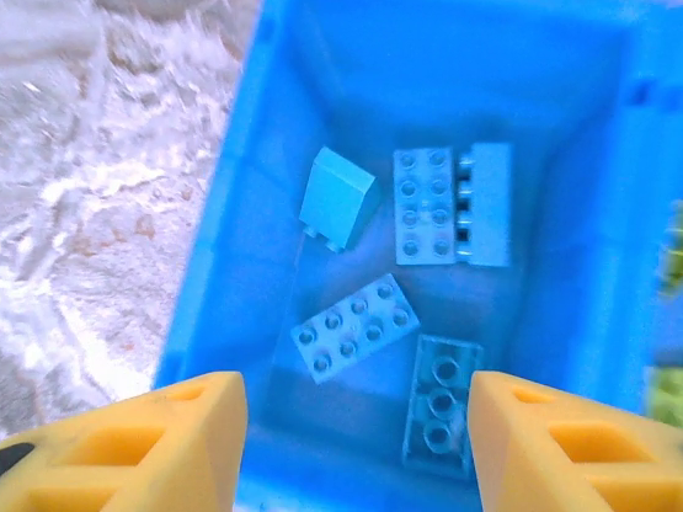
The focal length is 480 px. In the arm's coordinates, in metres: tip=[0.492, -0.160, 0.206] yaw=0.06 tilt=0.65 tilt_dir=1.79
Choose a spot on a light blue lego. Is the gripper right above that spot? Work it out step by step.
Light blue lego: pixel (341, 198)
Going straight down, the gripper lands at: (395, 344)
Offset right in the image ≈ -0.025 m
Offset up in the image ≈ 0.074 m
Image right, in the arm's axes = (cos(yaw), sin(yaw)) = (cos(0.06), sin(0.06)) = (0.998, 0.060)
Image up, in the arm's axes = (-sin(yaw), cos(yaw)) = (-0.060, 0.998)
Move = offset right × image right + offset up × image up = -0.025 × (0.998, 0.060) + 0.074 × (-0.060, 0.998) = (-0.029, 0.072) m
Target = tip + move = (0.492, -0.160) + (-0.029, 0.072) = (0.463, -0.088) m
Length of the move = √((-0.029)² + 0.072²) = 0.078 m
Lined up (within 0.02 m)? 0.078 ≥ 0.02, so no
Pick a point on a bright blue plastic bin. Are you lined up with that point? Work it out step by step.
Bright blue plastic bin: pixel (374, 62)
Going straight down, the gripper lands at: (395, 344)
Offset right in the image ≈ -0.004 m
Offset up in the image ≈ 0.135 m
Image right, in the arm's axes = (cos(yaw), sin(yaw)) = (cos(0.06), sin(0.06)) = (0.998, 0.060)
Image up, in the arm's axes = (-sin(yaw), cos(yaw)) = (-0.060, 0.998)
Move = offset right × image right + offset up × image up = -0.004 × (0.998, 0.060) + 0.135 × (-0.060, 0.998) = (-0.012, 0.134) m
Target = tip + move = (0.492, -0.160) + (-0.012, 0.134) = (0.480, -0.026) m
Length of the move = √((-0.012)² + 0.134²) = 0.135 m
Lined up (within 0.02 m)? 0.135 ≥ 0.02, so no
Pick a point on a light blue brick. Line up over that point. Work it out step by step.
Light blue brick: pixel (484, 168)
Going straight down, the gripper lands at: (395, 344)
Offset right in the image ≈ 0.048 m
Offset up in the image ≈ 0.089 m
Image right, in the arm's axes = (cos(yaw), sin(yaw)) = (cos(0.06), sin(0.06)) = (0.998, 0.060)
Image up, in the arm's axes = (-sin(yaw), cos(yaw)) = (-0.060, 0.998)
Move = offset right × image right + offset up × image up = 0.048 × (0.998, 0.060) + 0.089 × (-0.060, 0.998) = (0.043, 0.092) m
Target = tip + move = (0.492, -0.160) + (0.043, 0.092) = (0.535, -0.068) m
Length of the move = √(0.043² + 0.092²) = 0.102 m
Lined up to begin with (within 0.02 m)? 0.102 ≥ 0.02, so no
